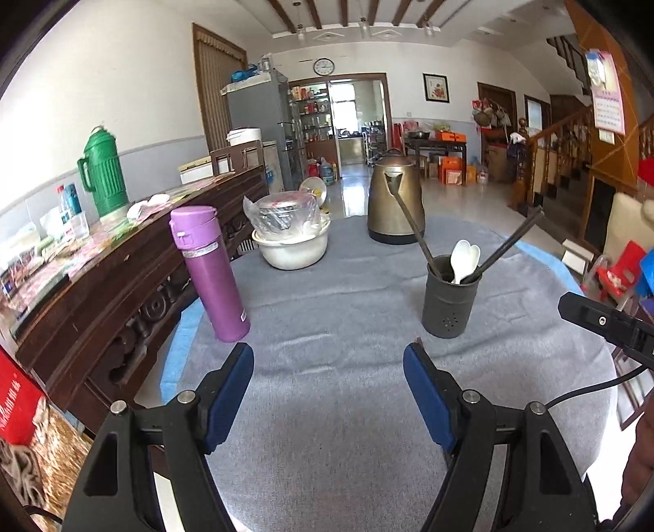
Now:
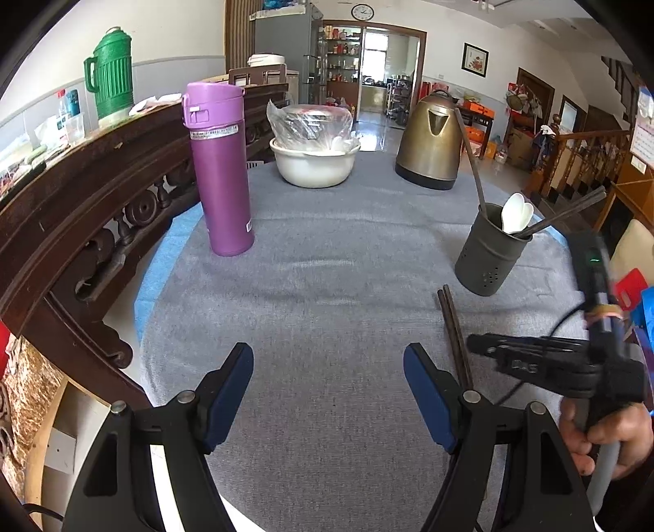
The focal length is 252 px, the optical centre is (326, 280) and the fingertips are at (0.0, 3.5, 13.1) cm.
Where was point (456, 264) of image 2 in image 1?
[423, 315]
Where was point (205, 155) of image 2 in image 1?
[197, 269]
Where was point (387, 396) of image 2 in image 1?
[363, 437]
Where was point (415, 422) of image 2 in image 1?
[388, 452]
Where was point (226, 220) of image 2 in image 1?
[224, 315]
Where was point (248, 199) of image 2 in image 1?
[238, 295]
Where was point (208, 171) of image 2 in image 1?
[202, 281]
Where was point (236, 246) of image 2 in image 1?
[235, 333]
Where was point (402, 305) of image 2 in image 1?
[372, 363]
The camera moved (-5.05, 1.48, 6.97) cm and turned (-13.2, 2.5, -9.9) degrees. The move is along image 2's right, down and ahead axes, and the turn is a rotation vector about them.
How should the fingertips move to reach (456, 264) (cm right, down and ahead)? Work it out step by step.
Match in image 1: (423, 315)
Lens distortion: too large to triangulate
Depth by eye ≈ 31.6 cm
Right of the camera ≈ 18.1 cm
Down from the camera ≈ -2.3 cm
From the fingertips = (right, down, depth) - fingertips = (18.1, -2.3, 31.6) - (0.0, 3.5, 13.1) = (18.1, -5.8, 18.5) cm
Between the fingers? no
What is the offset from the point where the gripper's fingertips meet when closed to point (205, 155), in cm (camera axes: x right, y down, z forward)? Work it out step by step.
Match in image 1: (197, 269)
Lens distortion: too large to triangulate
Depth by eye ≈ 21.8 cm
Right of the camera ≈ -12.7 cm
Down from the camera ≈ -13.2 cm
From the fingertips = (right, down, depth) - fingertips = (-12.7, -13.2, 21.8) - (0.0, 3.5, 13.1) = (-12.7, -16.7, 8.7) cm
Between the fingers? no
